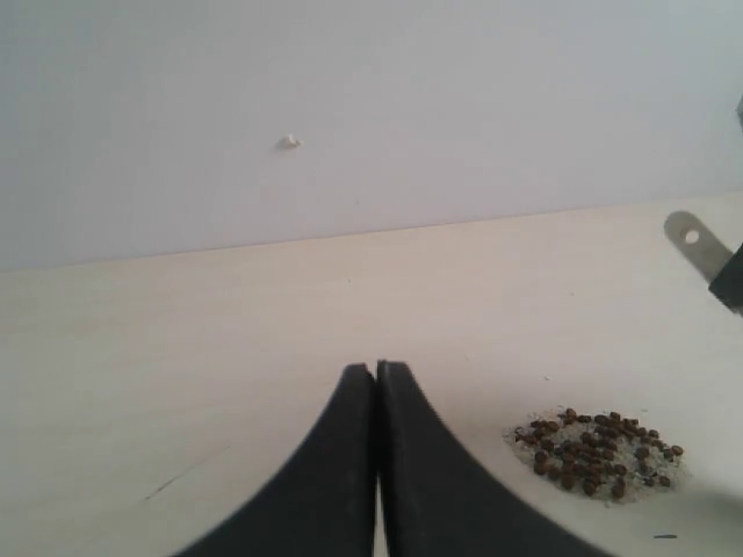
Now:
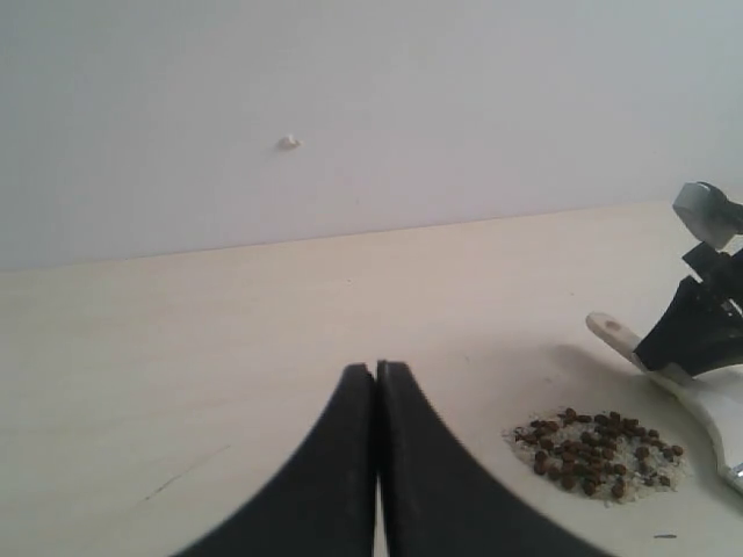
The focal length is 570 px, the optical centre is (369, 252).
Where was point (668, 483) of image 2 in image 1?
[668, 483]
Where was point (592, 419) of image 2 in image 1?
[592, 419]
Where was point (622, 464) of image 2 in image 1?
[623, 465]
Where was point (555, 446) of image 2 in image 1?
[555, 446]
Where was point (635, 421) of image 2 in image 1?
[635, 422]
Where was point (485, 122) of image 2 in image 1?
[485, 122]
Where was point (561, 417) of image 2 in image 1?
[561, 417]
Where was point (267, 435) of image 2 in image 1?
[267, 435]
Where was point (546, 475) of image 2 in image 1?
[546, 475]
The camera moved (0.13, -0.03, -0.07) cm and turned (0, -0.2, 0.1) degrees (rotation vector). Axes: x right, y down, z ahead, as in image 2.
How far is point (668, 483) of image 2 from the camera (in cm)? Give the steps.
In image 1: (668, 483)
Lens distortion: small
With the camera's turn undone = (668, 483) rotated by (0, 0.2, -0.1) degrees = (671, 483)
Shift in x = 671 - 668 = 3 px, too small to triangulate
Estimated depth ≈ 37.3 cm
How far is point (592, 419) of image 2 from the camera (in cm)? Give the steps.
In image 1: (592, 419)
Lens distortion: small
With the camera's turn undone = (592, 419) rotated by (0, 0.2, -0.1) degrees = (595, 419)
Shift in x = 595 - 592 = 3 px, too small to triangulate
Estimated depth ≈ 42.7 cm
